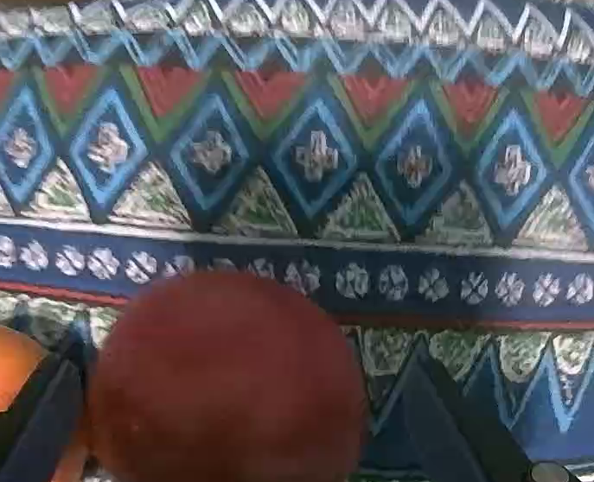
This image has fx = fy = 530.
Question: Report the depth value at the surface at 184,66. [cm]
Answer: 17.5 cm.

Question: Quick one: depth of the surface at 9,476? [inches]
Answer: About 2.8 in.

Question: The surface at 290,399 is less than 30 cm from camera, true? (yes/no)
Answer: Yes.

